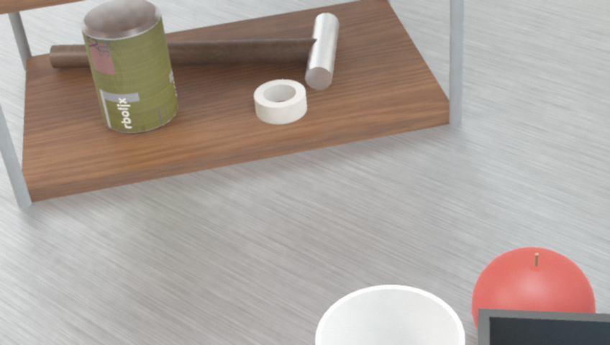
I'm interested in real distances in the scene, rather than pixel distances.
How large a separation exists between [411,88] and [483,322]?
0.435 metres

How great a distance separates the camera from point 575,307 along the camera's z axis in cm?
64.9

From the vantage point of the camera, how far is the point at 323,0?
116.3cm

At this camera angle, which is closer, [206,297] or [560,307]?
[560,307]

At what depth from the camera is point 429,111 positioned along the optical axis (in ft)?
3.059

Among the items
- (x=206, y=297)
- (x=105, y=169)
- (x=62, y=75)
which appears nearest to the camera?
(x=206, y=297)

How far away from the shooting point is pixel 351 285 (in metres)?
0.773

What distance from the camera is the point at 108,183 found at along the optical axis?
898 mm

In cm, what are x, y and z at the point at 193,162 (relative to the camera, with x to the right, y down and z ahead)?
(-10.3, -1.0, 90.3)

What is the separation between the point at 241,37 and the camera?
1077 mm

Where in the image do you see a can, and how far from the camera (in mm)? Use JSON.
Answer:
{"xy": [130, 65], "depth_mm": 893}

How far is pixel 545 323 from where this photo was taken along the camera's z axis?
0.568 meters

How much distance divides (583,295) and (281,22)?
1.799 ft

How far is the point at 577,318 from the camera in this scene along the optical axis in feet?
1.851

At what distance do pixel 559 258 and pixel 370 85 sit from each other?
13.97 inches

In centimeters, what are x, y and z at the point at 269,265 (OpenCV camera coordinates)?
(-2.9, 7.6, 80.0)

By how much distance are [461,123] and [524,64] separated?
12.7 centimetres

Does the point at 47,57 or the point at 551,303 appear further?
the point at 47,57
